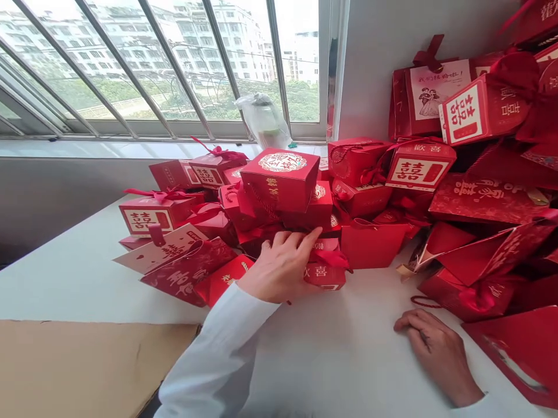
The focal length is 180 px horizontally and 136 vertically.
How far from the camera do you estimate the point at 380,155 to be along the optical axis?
0.970ft

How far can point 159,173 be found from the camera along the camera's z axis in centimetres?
54.4

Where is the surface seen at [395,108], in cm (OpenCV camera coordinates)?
(22.5, -26.2, 31.5)

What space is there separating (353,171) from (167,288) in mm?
380

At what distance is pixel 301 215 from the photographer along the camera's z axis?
345mm

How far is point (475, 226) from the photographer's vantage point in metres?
0.308

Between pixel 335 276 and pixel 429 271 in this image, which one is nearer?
pixel 335 276

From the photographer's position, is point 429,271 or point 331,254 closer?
point 331,254

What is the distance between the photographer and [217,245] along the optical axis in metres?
0.330

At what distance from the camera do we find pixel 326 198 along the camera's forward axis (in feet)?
1.086

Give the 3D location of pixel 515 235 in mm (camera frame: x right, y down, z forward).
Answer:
(271, 42, 153)

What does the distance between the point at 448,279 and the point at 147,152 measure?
100.9 centimetres

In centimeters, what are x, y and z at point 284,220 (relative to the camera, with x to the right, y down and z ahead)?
(1.4, 3.1, 37.0)

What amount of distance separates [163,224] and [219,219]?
103 millimetres

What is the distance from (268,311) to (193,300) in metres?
0.203

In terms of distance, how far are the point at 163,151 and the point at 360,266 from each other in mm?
836

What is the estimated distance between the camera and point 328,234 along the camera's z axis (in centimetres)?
36.5

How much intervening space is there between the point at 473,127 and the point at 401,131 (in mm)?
152

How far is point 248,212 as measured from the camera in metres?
0.282

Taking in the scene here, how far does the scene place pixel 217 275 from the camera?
1.064 ft
